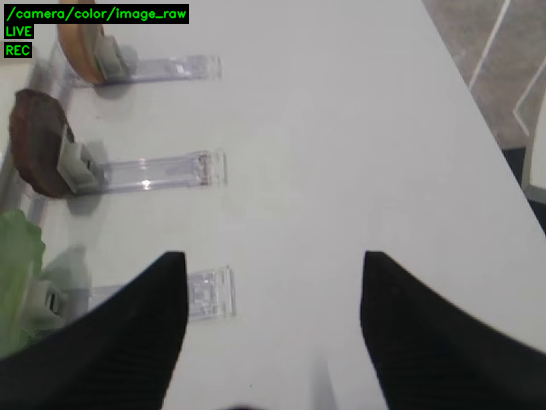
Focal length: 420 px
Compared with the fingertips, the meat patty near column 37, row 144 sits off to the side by 0.18 m to the left.
